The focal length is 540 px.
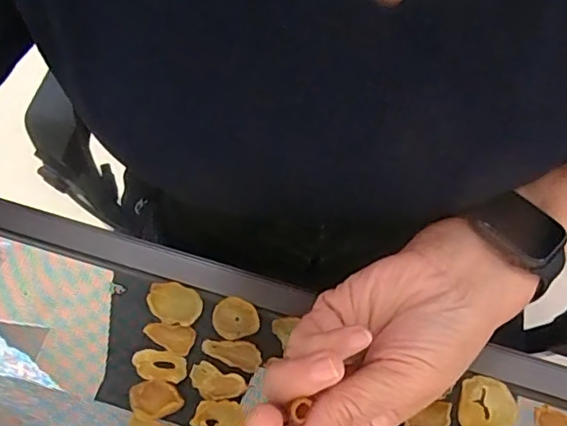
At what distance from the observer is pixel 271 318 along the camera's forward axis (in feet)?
1.049

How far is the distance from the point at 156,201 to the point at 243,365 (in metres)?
0.178

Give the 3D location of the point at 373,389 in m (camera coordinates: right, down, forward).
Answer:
(0.039, 0.077, 0.232)

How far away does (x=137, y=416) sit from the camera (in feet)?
0.990

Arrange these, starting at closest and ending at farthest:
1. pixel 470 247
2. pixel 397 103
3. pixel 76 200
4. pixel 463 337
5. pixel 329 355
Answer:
pixel 329 355 → pixel 463 337 → pixel 470 247 → pixel 397 103 → pixel 76 200

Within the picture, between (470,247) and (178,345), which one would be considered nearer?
(470,247)

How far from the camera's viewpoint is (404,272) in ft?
0.865

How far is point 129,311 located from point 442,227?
0.378 metres

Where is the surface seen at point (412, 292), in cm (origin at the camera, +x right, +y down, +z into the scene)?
(6.2, 3.8, 25.8)

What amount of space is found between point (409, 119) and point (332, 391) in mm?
229

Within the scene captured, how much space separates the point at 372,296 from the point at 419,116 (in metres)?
0.179

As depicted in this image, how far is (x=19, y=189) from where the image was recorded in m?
0.663

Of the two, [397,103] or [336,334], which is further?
[397,103]

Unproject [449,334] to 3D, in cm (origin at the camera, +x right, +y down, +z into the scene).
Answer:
(7.6, 5.6, 24.5)

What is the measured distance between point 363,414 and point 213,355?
113 mm

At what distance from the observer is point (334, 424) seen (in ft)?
0.750

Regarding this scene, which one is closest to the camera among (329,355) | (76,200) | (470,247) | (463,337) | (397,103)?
(329,355)

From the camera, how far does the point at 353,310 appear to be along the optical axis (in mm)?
264

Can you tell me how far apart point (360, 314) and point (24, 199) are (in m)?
0.549

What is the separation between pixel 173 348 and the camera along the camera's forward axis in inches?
12.39

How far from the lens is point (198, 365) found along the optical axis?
31.5 cm

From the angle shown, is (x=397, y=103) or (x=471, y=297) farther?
(x=397, y=103)

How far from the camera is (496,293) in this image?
0.875 ft
